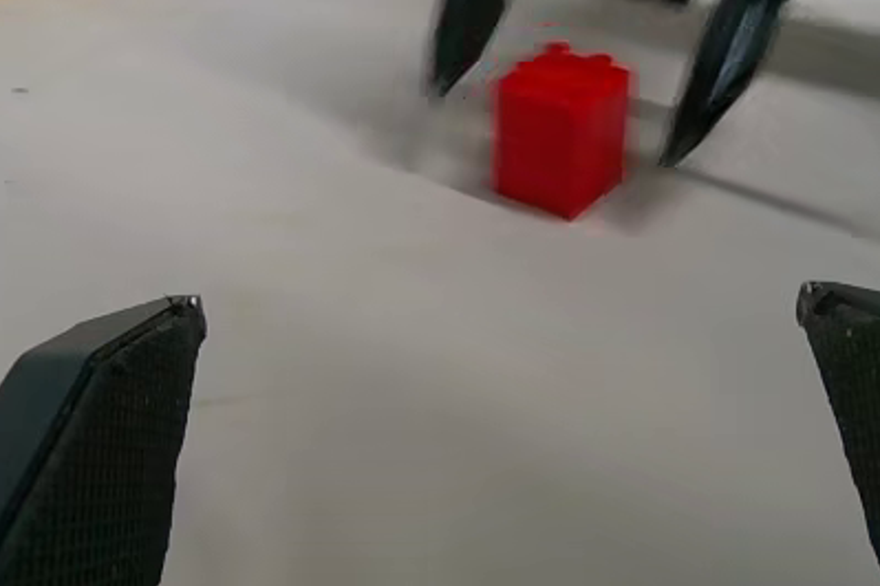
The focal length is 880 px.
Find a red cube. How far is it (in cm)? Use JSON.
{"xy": [563, 102], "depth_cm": 23.5}
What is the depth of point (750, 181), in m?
0.268
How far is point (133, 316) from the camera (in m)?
0.093
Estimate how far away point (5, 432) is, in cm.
6.7
